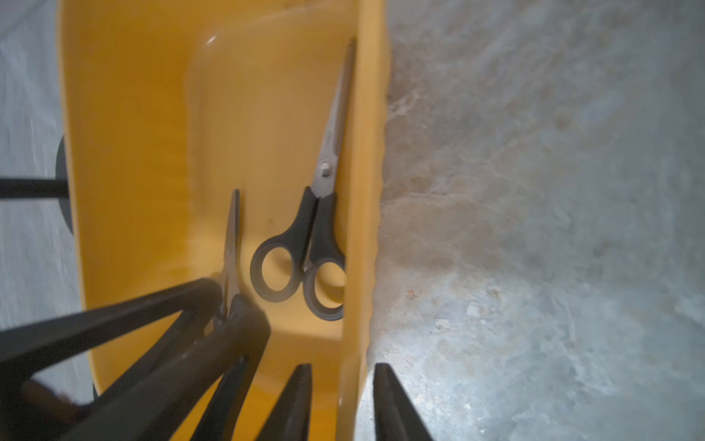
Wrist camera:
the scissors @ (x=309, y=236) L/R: left
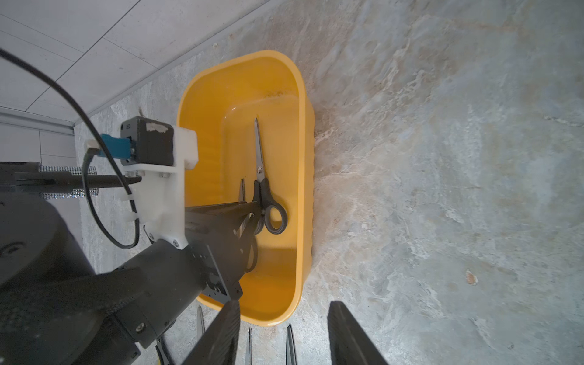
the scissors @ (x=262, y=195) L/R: left
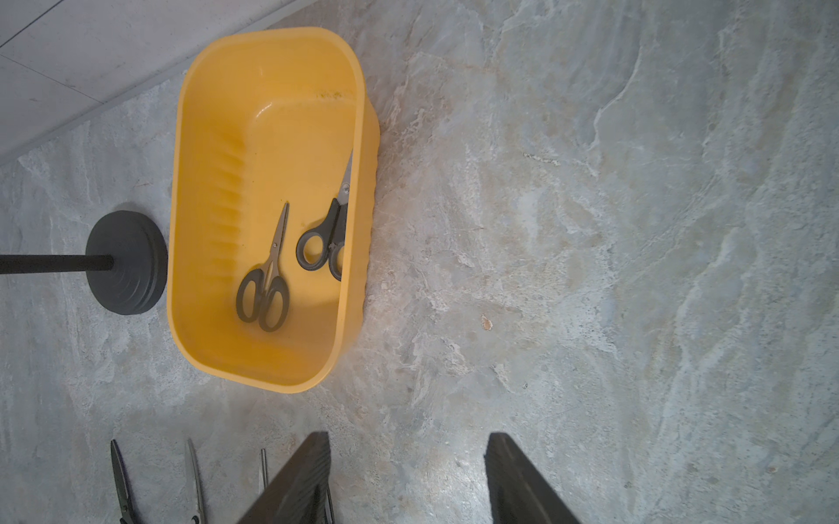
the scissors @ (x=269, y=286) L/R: left
